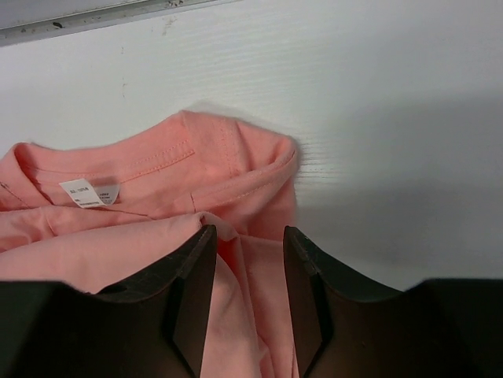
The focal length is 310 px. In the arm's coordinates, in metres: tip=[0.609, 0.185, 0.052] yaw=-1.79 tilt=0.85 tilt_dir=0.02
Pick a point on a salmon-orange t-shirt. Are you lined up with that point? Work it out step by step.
Salmon-orange t-shirt: pixel (198, 169)
Going straight down, the gripper lands at: (263, 222)
Gap right in the image ≈ -0.045 m
Gap up in the image ≈ 0.030 m
Image right, in the arm's axes = (cos(yaw), sin(yaw)) = (cos(-1.79), sin(-1.79)) = (-0.217, -0.976)
Image up, in the arm's axes = (-sin(yaw), cos(yaw)) = (0.976, -0.217)
Move = gap right × image right + gap up × image up = -0.045 × (-0.217, -0.976) + 0.030 × (0.976, -0.217) = (0.039, 0.037) m
New position = tip + move = (0.609, 0.185) + (0.039, 0.037) = (0.648, 0.222) m
Length of the move = √(0.039² + 0.037²) = 0.054 m
Lined up (within 0.02 m)? 0.054 ≥ 0.02, so no
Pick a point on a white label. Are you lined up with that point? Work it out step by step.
White label: pixel (79, 189)
Going straight down, the gripper lands at: (263, 222)
Gap right in the image ≈ -0.118 m
Gap up in the image ≈ 0.018 m
Image right, in the arm's axes = (cos(yaw), sin(yaw)) = (cos(-1.79), sin(-1.79)) = (-0.217, -0.976)
Image up, in the arm's axes = (-sin(yaw), cos(yaw)) = (0.976, -0.217)
Move = gap right × image right + gap up × image up = -0.118 × (-0.217, -0.976) + 0.018 × (0.976, -0.217) = (0.043, 0.111) m
New position = tip + move = (0.609, 0.185) + (0.043, 0.111) = (0.652, 0.296) m
Length of the move = √(0.043² + 0.111²) = 0.119 m
Lined up (within 0.02 m)? 0.119 ≥ 0.02, so no
